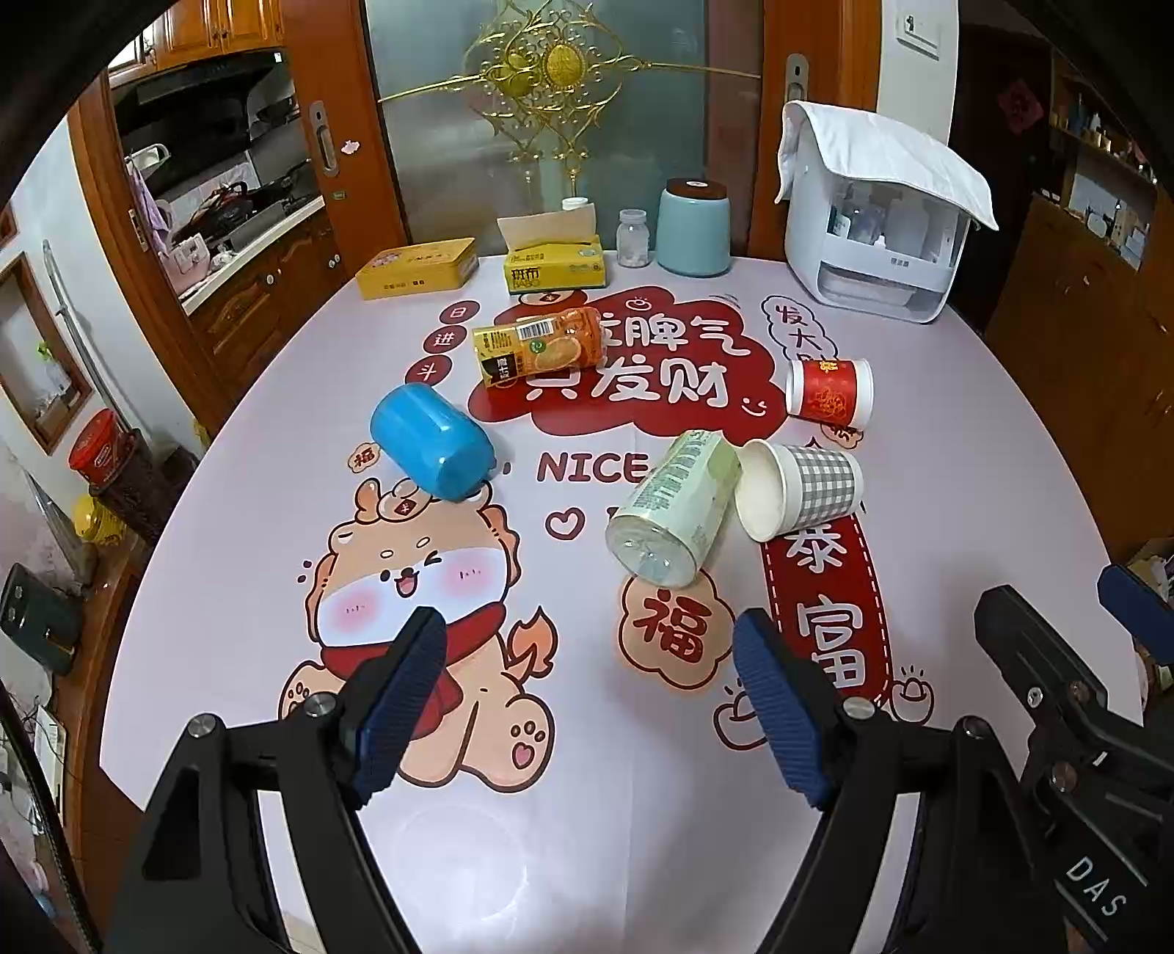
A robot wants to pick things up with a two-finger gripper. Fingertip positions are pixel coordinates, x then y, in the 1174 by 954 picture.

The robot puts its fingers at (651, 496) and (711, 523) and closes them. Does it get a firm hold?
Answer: No

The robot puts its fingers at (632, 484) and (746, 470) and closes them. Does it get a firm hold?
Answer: No

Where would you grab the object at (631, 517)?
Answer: [[635, 478], [737, 527]]

